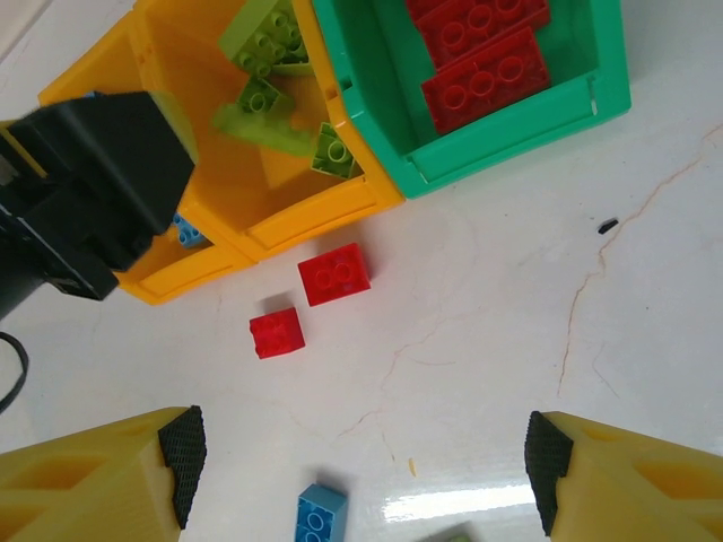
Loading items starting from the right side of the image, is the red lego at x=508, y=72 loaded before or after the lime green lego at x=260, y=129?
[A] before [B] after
[A]
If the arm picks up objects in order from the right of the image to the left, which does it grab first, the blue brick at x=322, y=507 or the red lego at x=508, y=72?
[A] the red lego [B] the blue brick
[A]
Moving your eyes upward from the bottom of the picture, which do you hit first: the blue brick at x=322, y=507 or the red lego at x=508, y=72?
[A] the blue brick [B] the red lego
[A]
